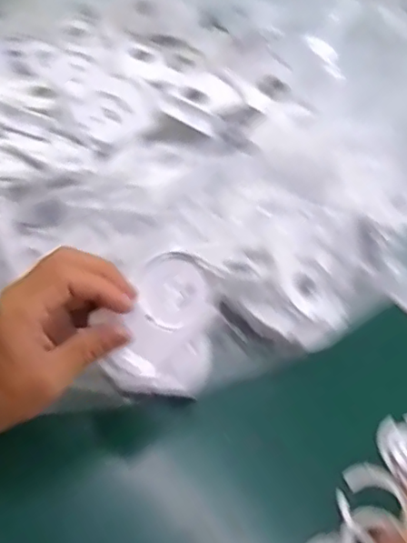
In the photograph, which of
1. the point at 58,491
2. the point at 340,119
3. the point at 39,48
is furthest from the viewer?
the point at 39,48

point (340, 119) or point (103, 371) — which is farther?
point (340, 119)

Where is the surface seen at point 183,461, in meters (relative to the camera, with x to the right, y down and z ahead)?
(-0.017, 0.145, 0.447)

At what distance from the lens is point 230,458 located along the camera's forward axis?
17.56 inches

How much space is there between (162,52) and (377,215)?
0.329 meters

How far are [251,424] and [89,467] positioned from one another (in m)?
0.129

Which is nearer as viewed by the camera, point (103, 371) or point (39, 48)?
point (103, 371)

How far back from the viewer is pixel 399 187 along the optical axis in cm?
48.8

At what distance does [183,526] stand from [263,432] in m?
0.090

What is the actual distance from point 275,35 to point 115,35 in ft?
0.762

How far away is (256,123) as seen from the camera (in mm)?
553

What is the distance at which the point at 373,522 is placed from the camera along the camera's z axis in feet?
1.360

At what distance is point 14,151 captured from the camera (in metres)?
0.508

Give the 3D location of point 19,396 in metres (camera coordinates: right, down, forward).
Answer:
(-0.114, 0.076, 0.348)

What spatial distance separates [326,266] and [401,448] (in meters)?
0.147

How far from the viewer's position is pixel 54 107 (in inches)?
21.78

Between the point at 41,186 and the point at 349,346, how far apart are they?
28.4 centimetres

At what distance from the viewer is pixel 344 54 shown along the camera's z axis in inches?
20.97

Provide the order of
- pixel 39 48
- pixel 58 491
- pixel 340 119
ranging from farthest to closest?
pixel 39 48, pixel 340 119, pixel 58 491

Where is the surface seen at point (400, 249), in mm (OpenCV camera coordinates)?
(163, -19, 503)

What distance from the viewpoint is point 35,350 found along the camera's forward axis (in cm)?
34.5

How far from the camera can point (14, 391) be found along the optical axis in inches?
13.64

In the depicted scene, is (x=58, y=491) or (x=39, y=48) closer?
(x=58, y=491)
